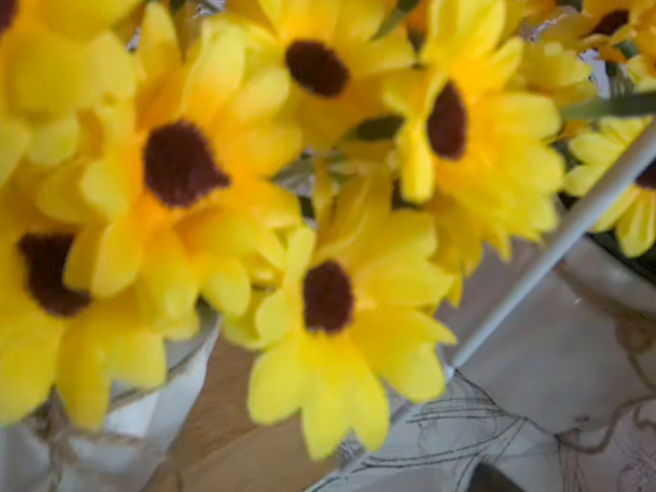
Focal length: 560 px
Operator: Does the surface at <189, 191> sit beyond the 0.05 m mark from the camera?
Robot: yes
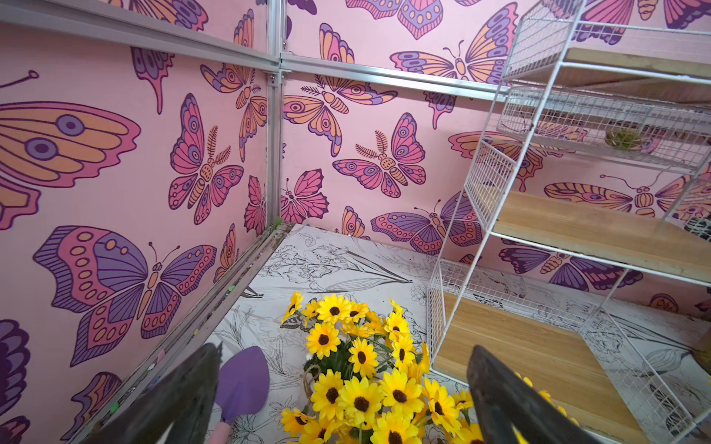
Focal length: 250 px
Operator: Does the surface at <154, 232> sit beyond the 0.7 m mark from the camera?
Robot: no
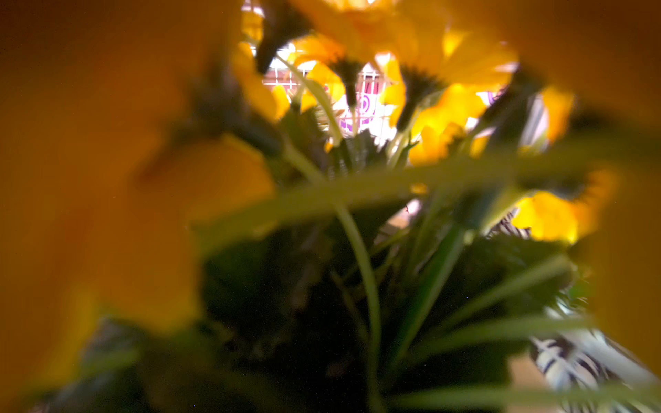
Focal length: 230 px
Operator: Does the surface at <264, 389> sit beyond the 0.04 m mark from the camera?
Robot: yes
